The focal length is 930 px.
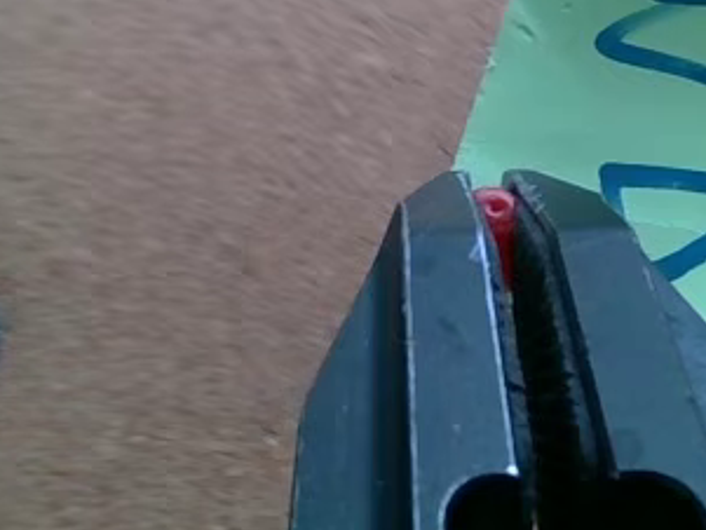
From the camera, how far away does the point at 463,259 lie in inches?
2.99

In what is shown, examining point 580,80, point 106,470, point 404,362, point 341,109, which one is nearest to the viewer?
point 404,362

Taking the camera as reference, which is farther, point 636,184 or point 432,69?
point 432,69

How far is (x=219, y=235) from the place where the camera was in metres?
0.194

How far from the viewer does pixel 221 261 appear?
191 millimetres

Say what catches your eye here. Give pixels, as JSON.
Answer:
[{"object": "red-headed pushpin", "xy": [498, 214]}]

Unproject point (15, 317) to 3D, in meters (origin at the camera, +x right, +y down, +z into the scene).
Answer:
(-0.066, 0.010, 0.185)

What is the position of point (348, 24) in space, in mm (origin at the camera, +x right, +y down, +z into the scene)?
(-1, -59, 223)

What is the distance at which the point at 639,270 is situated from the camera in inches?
2.89

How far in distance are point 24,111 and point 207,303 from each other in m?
0.069

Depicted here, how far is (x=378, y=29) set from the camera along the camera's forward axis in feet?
0.727

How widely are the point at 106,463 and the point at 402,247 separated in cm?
10.9

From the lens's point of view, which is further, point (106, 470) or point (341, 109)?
point (341, 109)

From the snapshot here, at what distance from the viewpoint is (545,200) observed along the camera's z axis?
9.4 cm

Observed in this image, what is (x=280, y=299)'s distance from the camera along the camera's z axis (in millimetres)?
186

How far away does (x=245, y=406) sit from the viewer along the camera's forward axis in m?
0.175

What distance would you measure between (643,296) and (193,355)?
0.122 meters

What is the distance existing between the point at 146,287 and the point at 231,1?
0.268ft
